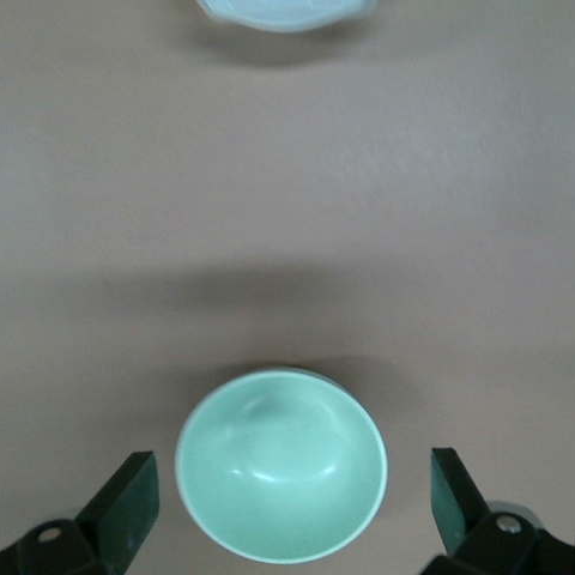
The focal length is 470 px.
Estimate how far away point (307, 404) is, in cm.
33.2
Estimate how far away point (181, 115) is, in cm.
30.7
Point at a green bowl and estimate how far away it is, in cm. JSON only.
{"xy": [280, 454], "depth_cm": 33.9}
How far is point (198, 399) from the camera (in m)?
0.340
